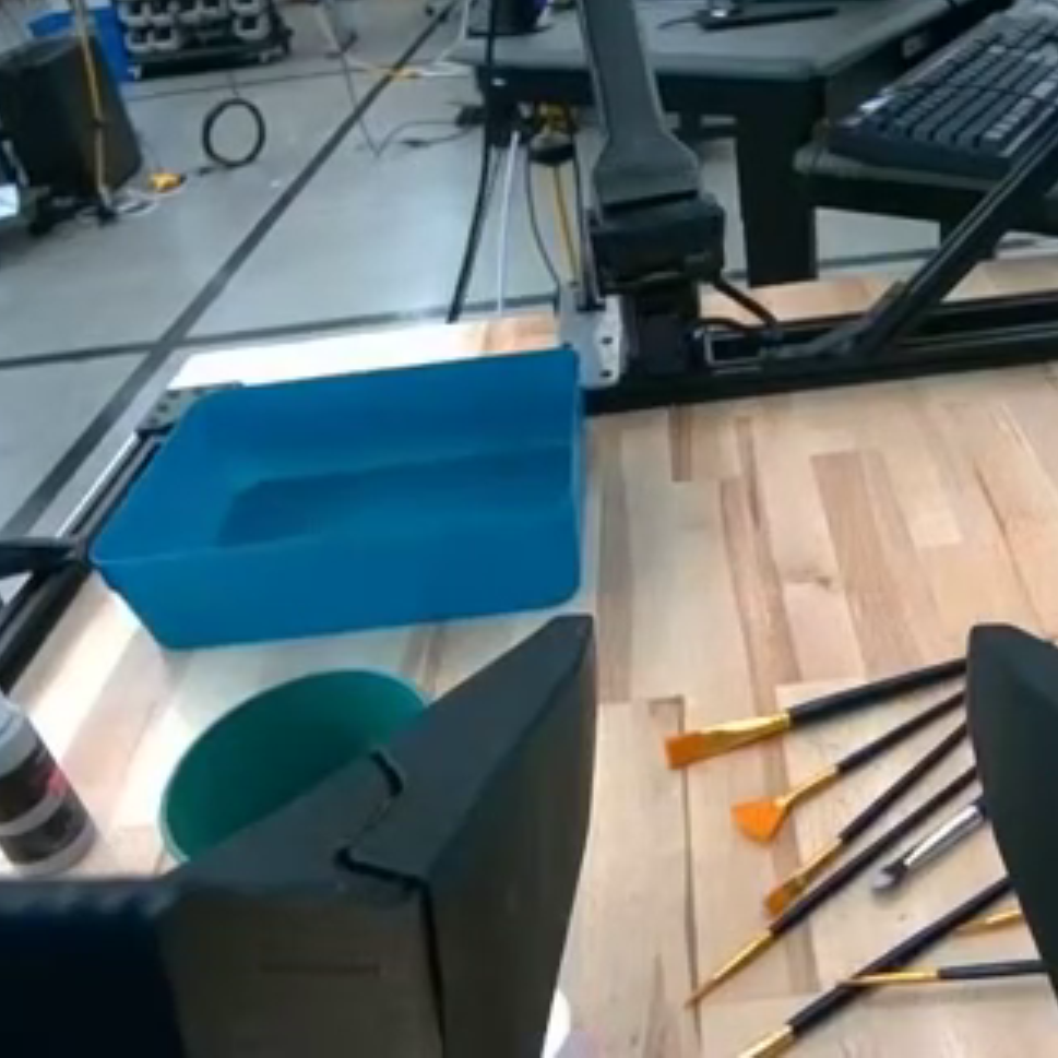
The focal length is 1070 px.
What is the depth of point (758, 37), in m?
1.019
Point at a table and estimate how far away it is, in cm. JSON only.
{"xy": [1036, 532], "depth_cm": 57.6}
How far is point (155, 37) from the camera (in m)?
5.187
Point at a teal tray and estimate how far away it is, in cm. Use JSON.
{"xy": [358, 502], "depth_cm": 67.7}
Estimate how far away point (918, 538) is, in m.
0.585
